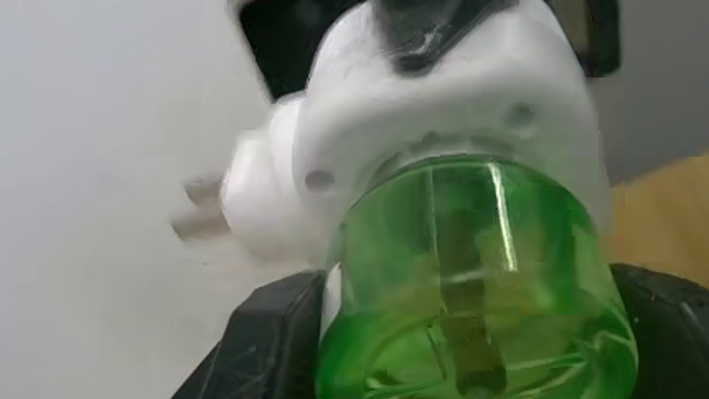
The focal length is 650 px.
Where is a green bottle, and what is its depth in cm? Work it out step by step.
Location: (477, 352)
Edges: (337, 314), (625, 314)
Size in pixels = 625 - 337 = 288 px
True size ~ 3.5 cm
Distance from the camera = focal length * true size / size in pixels = 650 * 3.5 / 288 = 7.9 cm
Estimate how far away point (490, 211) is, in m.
0.08
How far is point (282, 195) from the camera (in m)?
0.11
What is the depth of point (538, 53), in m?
0.09
